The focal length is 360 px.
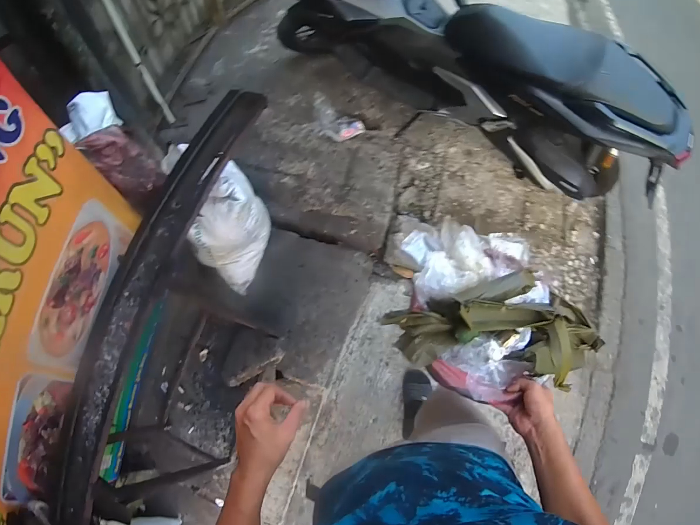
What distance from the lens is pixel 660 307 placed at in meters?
1.258

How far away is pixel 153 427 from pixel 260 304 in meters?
0.658

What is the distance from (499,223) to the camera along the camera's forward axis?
4.882 ft

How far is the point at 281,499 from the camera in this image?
1127 mm

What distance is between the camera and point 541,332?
54.6 cm

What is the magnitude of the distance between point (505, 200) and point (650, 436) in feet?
4.176

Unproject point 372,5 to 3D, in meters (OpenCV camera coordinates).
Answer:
(0.074, -0.919, 1.047)

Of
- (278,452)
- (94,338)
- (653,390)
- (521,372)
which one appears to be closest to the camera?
(278,452)

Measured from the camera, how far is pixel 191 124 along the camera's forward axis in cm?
154.9

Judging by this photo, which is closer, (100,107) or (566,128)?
(100,107)

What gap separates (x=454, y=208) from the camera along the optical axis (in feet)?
5.130

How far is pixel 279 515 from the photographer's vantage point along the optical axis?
3.622 feet

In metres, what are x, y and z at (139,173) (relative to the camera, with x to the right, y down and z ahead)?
(-0.568, -0.246, 0.834)

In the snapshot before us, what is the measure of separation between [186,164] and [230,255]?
60.3 cm

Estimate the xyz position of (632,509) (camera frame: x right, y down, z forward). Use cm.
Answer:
(118.8, 101.6, 87.8)

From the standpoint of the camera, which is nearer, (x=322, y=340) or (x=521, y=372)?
(x=521, y=372)

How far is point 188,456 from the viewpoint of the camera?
1155 mm

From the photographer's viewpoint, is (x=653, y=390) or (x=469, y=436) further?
(x=653, y=390)

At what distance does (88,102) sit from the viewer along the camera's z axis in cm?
71.1

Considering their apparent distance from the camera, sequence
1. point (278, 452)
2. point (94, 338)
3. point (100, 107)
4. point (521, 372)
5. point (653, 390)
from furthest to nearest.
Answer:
point (653, 390), point (100, 107), point (94, 338), point (521, 372), point (278, 452)

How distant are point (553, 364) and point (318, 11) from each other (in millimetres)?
1477

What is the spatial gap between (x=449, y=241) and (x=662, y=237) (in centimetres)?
168.5

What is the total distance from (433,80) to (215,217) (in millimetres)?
976
